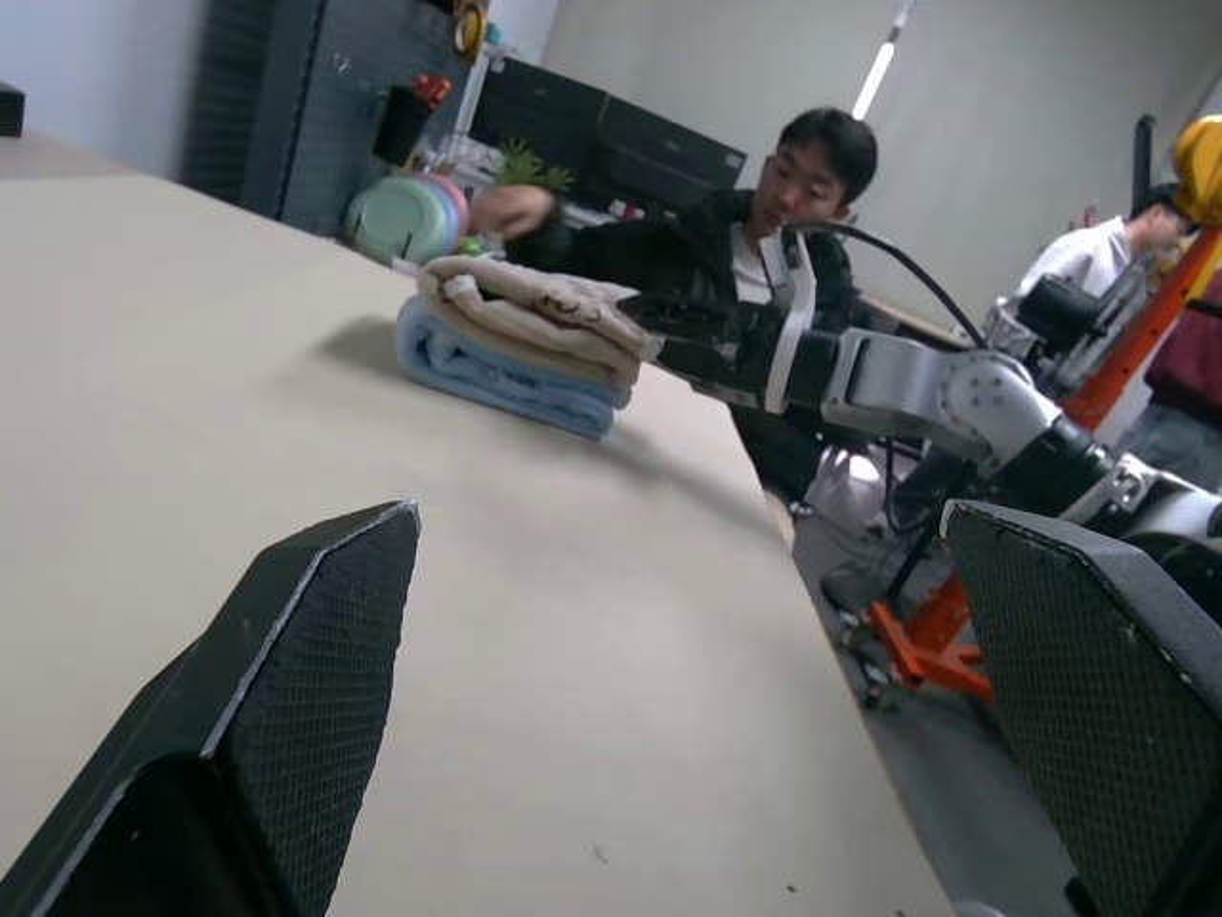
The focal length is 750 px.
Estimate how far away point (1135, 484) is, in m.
0.386
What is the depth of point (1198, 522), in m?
0.358
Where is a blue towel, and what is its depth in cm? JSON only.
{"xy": [440, 358], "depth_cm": 47.7}
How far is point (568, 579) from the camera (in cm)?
32.6
